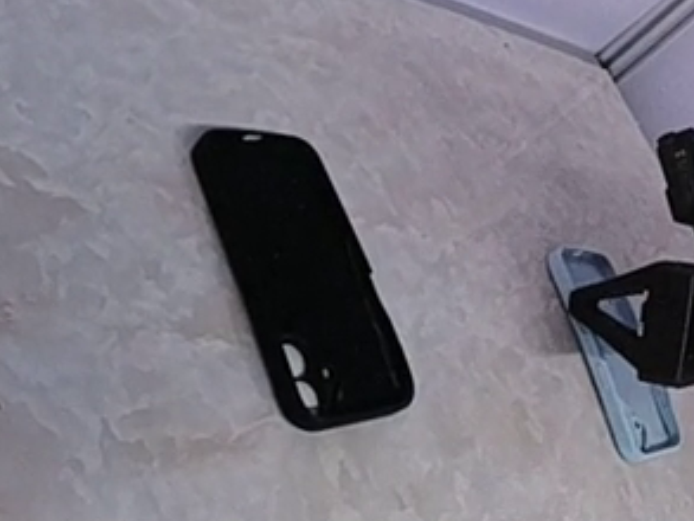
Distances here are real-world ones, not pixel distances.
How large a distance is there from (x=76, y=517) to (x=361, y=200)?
9.67 inches

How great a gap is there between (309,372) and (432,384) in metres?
0.080

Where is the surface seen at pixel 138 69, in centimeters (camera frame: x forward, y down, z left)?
(39.8, -9.5, 10.2)

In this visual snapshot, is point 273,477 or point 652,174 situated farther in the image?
point 652,174

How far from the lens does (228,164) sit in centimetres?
39.5

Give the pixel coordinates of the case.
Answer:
(624, 396)

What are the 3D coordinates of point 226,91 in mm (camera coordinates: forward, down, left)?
(432, -89, 63)

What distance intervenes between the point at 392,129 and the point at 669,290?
194mm

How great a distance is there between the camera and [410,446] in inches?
15.22

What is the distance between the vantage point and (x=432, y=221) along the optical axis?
490mm

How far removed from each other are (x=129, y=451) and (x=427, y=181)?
0.278 metres

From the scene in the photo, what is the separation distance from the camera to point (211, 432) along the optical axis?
32.1cm

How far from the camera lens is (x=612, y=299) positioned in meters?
0.507

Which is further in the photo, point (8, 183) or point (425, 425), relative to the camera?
point (425, 425)

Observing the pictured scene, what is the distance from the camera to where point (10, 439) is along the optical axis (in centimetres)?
26.6

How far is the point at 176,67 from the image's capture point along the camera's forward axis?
417 mm

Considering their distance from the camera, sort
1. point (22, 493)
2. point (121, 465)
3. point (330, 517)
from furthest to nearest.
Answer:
point (330, 517), point (121, 465), point (22, 493)

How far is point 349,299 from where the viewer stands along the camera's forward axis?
0.403 meters
